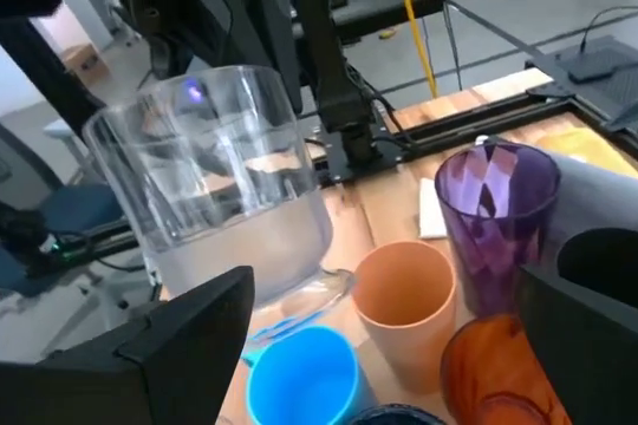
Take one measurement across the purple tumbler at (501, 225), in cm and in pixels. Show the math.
Real size ≈ 7.3 cm
Opposite edges: (450, 239), (551, 213)
Size in the image = √((551 - 450)² + (239 - 213)²) = 104 px
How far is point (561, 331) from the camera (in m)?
0.09
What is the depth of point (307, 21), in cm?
48.6
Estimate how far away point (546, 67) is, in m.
1.11
